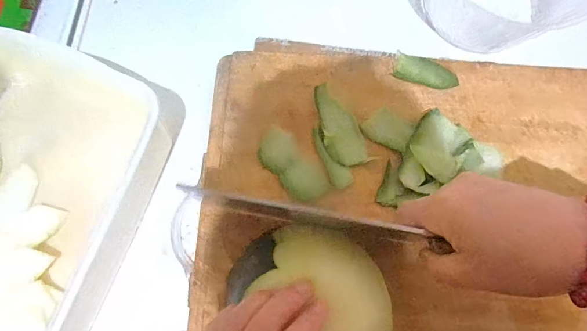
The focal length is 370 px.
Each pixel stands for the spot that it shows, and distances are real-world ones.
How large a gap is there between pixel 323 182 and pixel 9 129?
32.6 centimetres

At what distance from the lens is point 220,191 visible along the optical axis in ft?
1.127

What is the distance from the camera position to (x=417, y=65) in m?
0.369

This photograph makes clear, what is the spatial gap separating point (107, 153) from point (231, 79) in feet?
0.499

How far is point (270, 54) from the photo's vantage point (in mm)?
373

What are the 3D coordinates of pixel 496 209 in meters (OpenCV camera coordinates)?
(0.120, 0.026, 0.219)

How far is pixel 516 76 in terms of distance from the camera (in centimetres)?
37.0

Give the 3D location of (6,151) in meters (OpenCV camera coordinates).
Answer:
(-0.295, -0.014, 0.383)

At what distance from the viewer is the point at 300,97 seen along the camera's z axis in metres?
0.360

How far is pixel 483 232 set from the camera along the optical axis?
21.3cm

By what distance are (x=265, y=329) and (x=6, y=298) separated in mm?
266

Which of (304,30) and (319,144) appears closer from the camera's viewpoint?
(319,144)

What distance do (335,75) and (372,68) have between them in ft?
0.126

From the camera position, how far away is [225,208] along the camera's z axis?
341mm

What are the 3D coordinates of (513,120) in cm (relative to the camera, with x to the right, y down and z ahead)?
(21.5, -4.4, 36.4)

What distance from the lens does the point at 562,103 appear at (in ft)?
1.200

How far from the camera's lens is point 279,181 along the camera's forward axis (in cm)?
34.5

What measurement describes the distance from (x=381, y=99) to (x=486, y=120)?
0.342 feet

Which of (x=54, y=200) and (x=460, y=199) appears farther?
(x=54, y=200)

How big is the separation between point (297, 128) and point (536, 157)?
0.232m

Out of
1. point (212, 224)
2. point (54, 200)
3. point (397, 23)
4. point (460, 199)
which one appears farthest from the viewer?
point (397, 23)

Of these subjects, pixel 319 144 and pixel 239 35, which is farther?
pixel 239 35

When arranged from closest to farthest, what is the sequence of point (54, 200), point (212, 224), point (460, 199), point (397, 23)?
point (460, 199)
point (212, 224)
point (54, 200)
point (397, 23)
